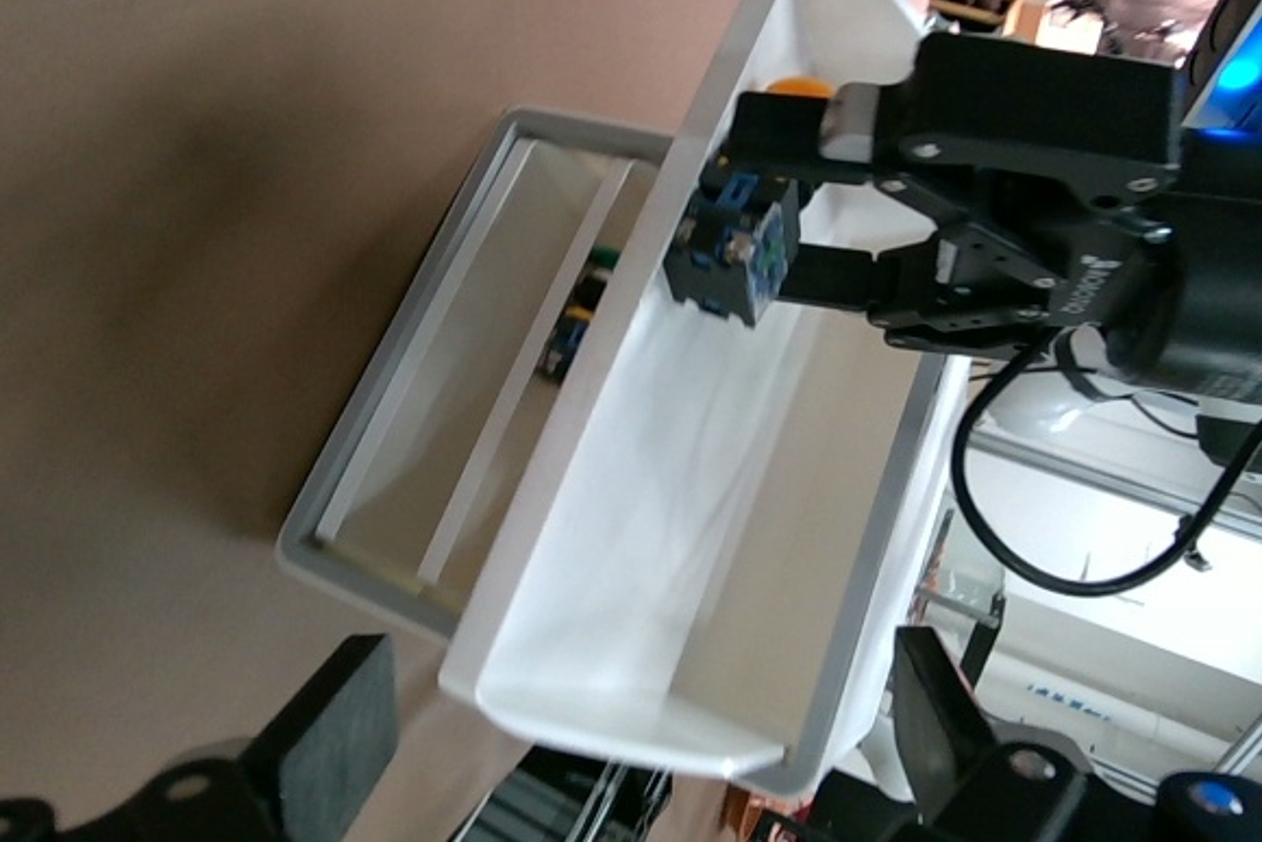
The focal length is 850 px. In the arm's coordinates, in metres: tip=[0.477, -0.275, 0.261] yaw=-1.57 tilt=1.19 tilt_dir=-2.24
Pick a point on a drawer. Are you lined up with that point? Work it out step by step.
Drawer: pixel (653, 669)
Where the gripper would land, going straight down: left of the picture
Offset right in the picture ≈ 0.075 m
Offset up in the picture ≈ -0.179 m
Picture right, in the arm's axes = (cos(yaw), sin(yaw)) = (cos(-1.57), sin(-1.57)) = (0.001, -1.000)
Picture up, in the arm's axes = (-sin(yaw), cos(yaw)) = (1.000, 0.001)
Move = offset right × picture right + offset up × picture up = 0.075 × (0.001, -1.000) + (-0.179) × (1.000, 0.001) = (-0.179, -0.075) m
Goal = tip + move = (0.477, -0.275) + (-0.179, -0.075) = (0.298, -0.350) m
Distance to move = √((-0.179)² + (-0.075)²) = 0.194 m
Lined up (within 0.02 m)? 0.194 ≥ 0.02, so no
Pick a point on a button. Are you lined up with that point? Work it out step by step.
Button: pixel (727, 246)
Where the gripper would land, going straight down: left of the picture
Offset right in the picture ≈ 0.110 m
Offset up in the picture ≈ 0.016 m
Picture right, in the arm's axes = (cos(yaw), sin(yaw)) = (cos(-1.57), sin(-1.57)) = (0.001, -1.000)
Picture up, in the arm's axes = (-sin(yaw), cos(yaw)) = (1.000, 0.001)
Move = offset right × picture right + offset up × picture up = 0.110 × (0.001, -1.000) + 0.016 × (1.000, 0.001) = (0.016, -0.110) m
Goal = tip + move = (0.477, -0.275) + (0.016, -0.110) = (0.493, -0.385) m
Distance to move = √(0.016² + (-0.110)²) = 0.111 m
Lined up (within 0.02 m)? 0.111 ≥ 0.02, so no
